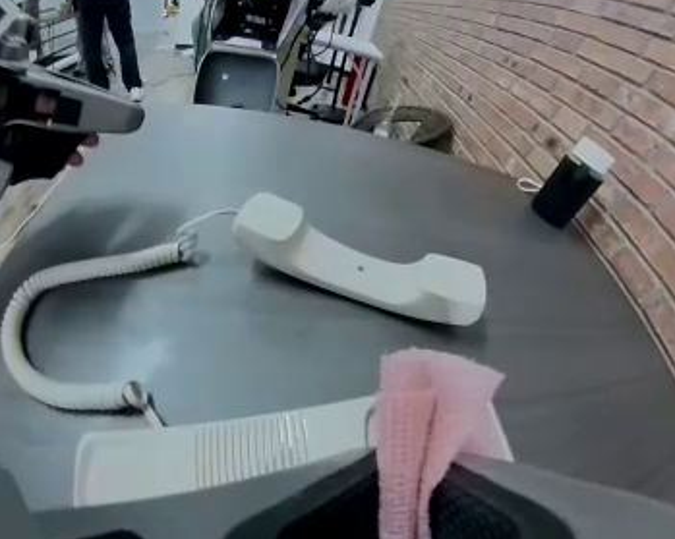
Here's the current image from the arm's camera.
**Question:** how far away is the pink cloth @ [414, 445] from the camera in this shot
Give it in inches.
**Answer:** approx. 3.0 inches

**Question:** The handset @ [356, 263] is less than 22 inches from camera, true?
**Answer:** yes

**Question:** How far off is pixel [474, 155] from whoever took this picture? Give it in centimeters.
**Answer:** approx. 88.1 centimeters

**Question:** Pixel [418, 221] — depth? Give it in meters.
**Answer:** approx. 0.335 meters

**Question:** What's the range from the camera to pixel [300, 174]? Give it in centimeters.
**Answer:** approx. 35.3 centimeters

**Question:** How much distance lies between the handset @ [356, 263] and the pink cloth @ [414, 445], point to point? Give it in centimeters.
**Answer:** approx. 17.2 centimeters

